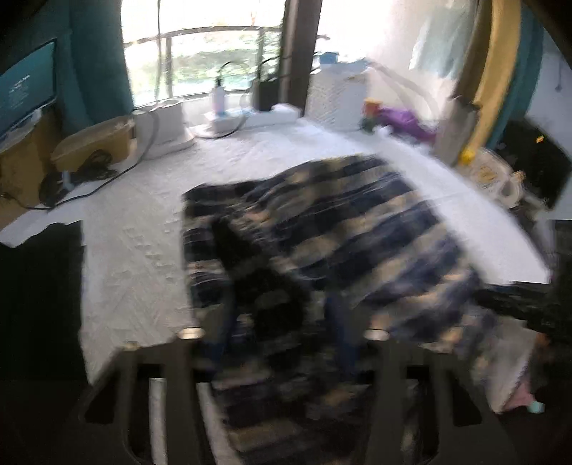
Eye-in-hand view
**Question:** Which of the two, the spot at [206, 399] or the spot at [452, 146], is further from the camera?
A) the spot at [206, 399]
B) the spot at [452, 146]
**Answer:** B

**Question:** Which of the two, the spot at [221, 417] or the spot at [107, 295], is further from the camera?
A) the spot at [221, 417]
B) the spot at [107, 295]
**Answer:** B

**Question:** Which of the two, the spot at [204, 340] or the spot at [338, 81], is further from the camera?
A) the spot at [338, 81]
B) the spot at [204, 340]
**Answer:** A

